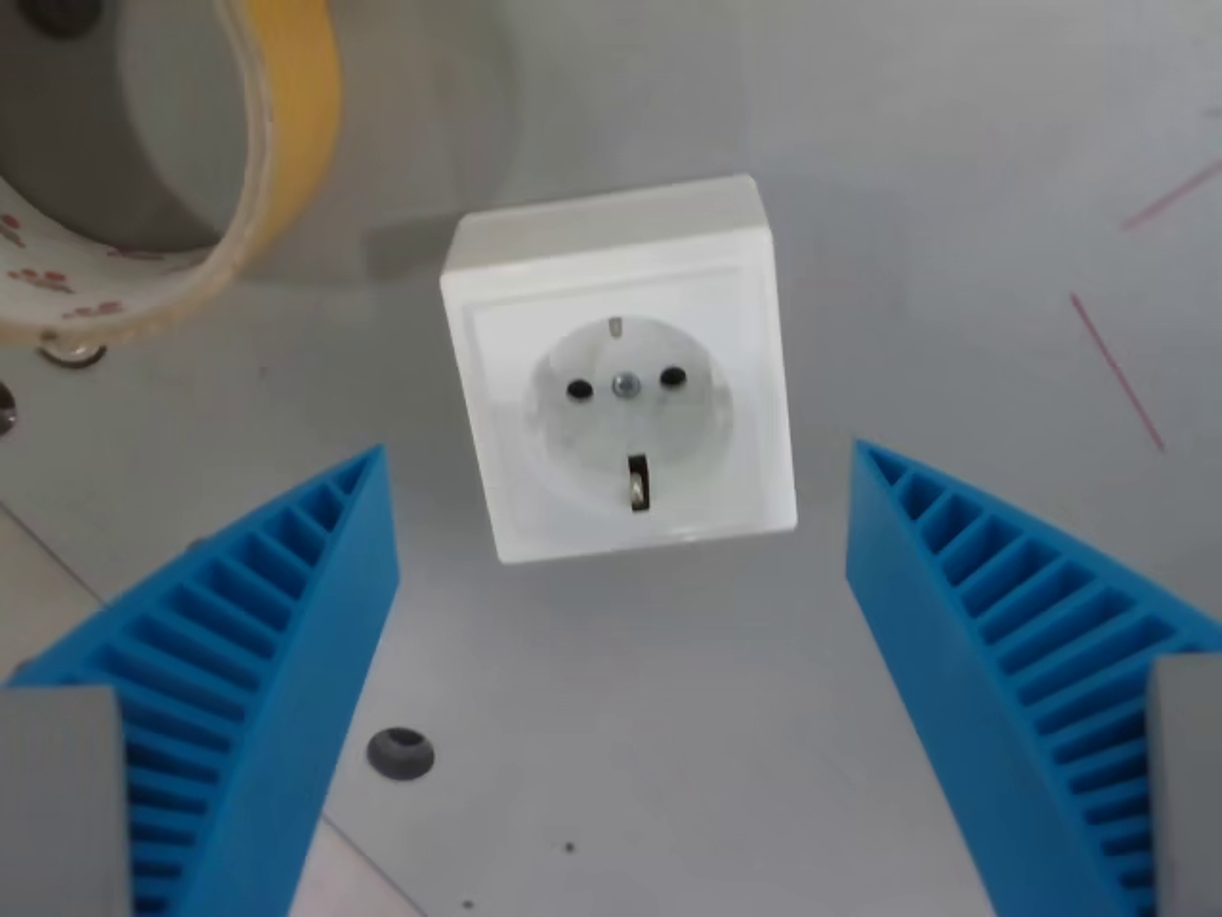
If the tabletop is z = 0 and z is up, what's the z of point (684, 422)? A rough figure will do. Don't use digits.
Four centimetres
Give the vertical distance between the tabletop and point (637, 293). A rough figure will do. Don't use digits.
Five centimetres
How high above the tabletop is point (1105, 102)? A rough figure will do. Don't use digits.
Zero centimetres
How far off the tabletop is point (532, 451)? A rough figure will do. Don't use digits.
Five centimetres
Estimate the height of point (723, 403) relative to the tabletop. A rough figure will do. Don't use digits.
Five centimetres
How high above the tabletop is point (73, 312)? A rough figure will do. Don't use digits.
Four centimetres
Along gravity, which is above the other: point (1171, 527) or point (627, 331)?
Point (627, 331)
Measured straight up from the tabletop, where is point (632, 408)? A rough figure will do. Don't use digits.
Three centimetres
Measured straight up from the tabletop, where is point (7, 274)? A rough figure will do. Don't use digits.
Three centimetres
